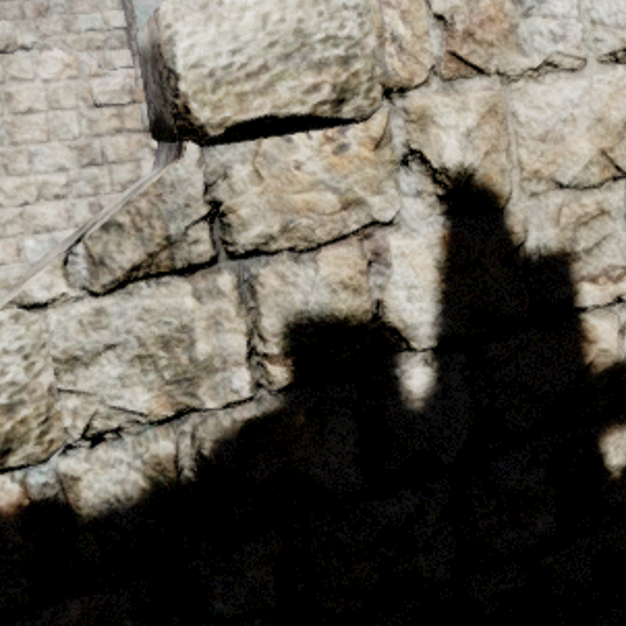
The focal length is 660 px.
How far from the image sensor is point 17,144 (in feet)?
32.7

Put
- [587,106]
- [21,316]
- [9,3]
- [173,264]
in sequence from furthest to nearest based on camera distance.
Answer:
[9,3], [587,106], [173,264], [21,316]

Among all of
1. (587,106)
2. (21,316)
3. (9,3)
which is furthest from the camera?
(9,3)

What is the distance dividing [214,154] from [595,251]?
157 cm

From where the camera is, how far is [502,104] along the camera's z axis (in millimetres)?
2375

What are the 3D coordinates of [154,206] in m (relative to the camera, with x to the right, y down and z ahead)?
(-0.49, -0.33, 2.00)

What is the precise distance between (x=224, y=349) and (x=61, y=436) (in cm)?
56

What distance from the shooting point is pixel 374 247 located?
7.58ft

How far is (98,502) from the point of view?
215 centimetres

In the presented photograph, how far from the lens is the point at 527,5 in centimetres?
232

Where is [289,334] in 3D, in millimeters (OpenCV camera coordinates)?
(-84, 65, 2262)

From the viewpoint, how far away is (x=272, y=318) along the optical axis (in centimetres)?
223

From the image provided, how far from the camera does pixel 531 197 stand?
2.50 metres

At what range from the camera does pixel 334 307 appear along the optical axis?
7.56 ft

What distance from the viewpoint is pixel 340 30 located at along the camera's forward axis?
6.74 ft

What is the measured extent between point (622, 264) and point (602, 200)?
0.29 metres

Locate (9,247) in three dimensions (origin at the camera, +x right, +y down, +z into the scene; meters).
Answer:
(-4.85, -1.05, 10.27)

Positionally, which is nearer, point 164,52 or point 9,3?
point 164,52

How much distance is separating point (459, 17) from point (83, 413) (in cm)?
182

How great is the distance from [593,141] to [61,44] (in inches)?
564

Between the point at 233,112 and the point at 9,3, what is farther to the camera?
the point at 9,3

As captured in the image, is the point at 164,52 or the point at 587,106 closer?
the point at 164,52

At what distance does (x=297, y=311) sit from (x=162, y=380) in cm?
49
